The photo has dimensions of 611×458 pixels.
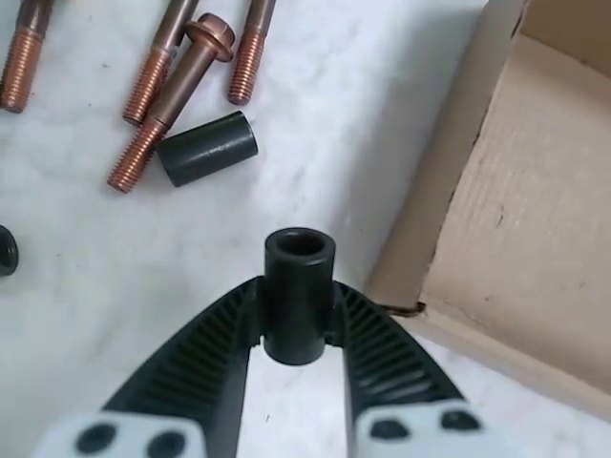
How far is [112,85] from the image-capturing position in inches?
6.76

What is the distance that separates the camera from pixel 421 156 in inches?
7.40

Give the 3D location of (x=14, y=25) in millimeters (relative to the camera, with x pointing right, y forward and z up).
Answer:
(-118, 168, 80)

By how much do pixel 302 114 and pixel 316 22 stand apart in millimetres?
43

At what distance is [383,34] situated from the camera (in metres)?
0.19

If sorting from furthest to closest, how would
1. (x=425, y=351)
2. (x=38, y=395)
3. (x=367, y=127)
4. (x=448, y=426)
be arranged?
(x=367, y=127), (x=38, y=395), (x=425, y=351), (x=448, y=426)

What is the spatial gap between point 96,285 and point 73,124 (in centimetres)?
6.3

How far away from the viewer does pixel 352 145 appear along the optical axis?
184mm

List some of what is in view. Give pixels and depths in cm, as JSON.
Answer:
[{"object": "bolts", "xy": [176, 91], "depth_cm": 16.6}, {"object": "cardboard box", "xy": [535, 210], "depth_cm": 18.8}, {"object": "loose sleeve", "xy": [207, 149], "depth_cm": 16.1}, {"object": "black sleeve", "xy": [299, 278], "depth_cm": 11.2}]

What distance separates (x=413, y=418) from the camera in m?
0.08

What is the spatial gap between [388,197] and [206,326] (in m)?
0.10

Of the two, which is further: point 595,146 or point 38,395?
point 595,146

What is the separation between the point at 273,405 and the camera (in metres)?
0.17

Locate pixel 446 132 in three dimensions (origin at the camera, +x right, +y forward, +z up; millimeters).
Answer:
(53, 172, 39)

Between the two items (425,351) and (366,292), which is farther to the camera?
(366,292)

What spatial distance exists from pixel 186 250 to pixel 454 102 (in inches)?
4.90

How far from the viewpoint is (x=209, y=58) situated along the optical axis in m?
0.17

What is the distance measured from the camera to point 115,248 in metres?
0.16
